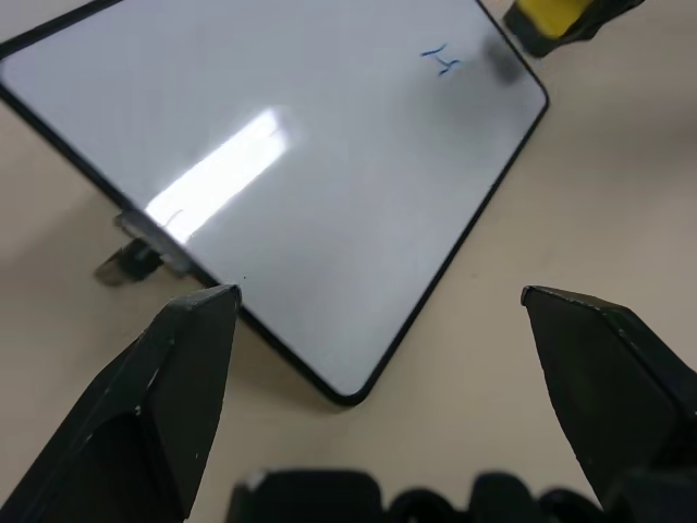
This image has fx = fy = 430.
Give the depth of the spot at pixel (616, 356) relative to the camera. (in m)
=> 0.070 m.
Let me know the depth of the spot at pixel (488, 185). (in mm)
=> 265 mm.
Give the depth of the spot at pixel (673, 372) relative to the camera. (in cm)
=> 6.4 cm.
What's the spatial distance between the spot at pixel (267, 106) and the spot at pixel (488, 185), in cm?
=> 14.3 cm.
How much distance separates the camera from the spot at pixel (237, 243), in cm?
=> 17.9 cm.
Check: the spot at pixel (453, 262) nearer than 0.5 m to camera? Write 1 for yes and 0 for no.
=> 1
